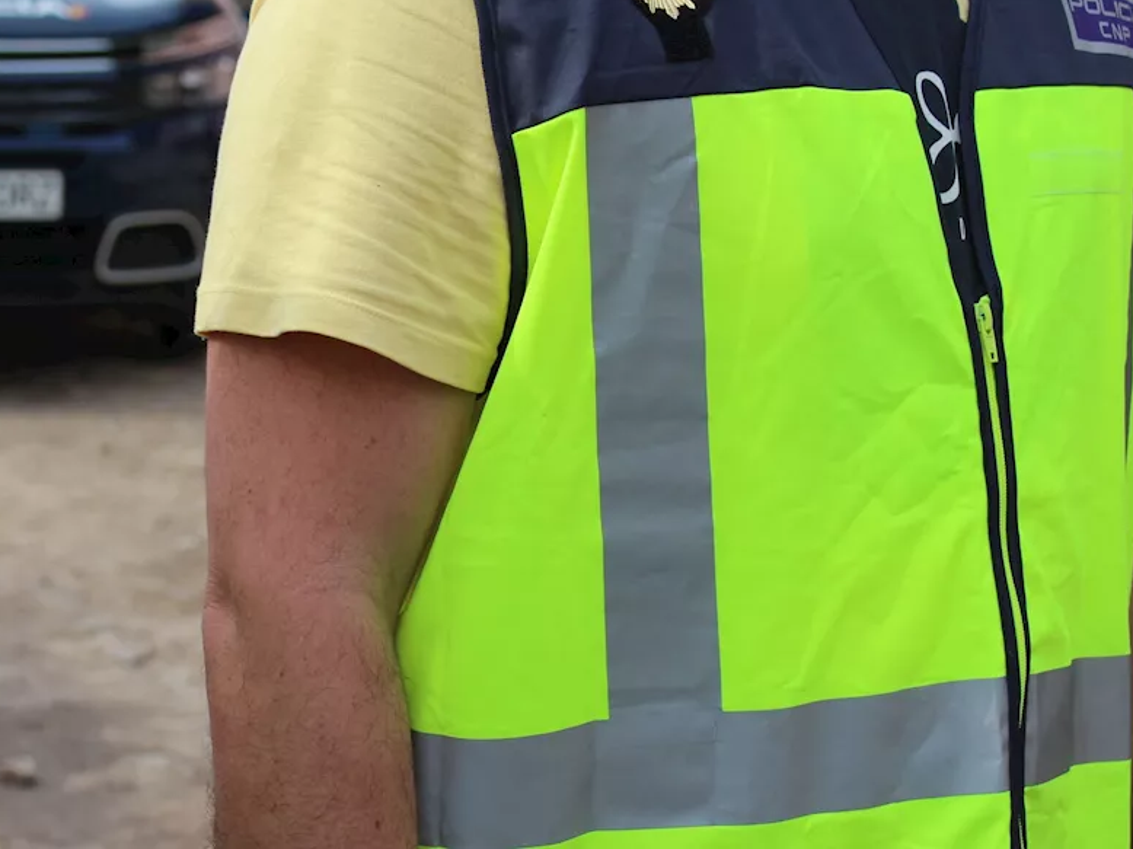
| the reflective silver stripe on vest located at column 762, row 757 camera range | 214 centimetres |
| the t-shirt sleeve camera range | 204 centimetres |
